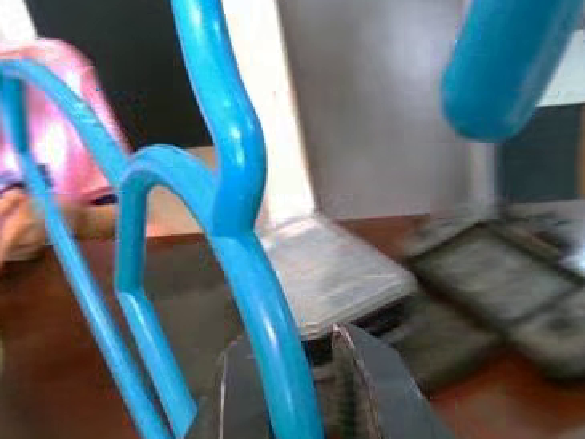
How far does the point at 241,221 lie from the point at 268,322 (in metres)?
0.013

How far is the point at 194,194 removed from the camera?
0.086 metres

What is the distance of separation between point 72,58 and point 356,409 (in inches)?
32.45

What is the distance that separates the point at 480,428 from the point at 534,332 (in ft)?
0.235

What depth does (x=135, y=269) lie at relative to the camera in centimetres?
14.2

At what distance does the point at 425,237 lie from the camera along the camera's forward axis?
50.7 cm

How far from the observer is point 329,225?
0.499 metres

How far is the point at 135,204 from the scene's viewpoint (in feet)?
0.381

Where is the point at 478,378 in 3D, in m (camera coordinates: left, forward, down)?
(-0.116, 0.408, 0.100)

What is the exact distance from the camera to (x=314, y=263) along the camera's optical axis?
1.497ft

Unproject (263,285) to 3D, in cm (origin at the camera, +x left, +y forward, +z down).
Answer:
(0.4, 8.0, 0.8)

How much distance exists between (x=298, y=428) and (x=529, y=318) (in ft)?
1.216

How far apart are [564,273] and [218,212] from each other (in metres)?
0.413

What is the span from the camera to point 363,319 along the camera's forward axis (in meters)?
0.411

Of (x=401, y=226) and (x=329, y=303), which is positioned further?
(x=401, y=226)

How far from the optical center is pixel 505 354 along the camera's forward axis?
42.0cm

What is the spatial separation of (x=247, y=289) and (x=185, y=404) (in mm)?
66

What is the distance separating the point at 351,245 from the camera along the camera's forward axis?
0.465m

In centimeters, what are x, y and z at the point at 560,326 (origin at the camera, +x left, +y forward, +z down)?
(-16.3, 40.3, 6.5)
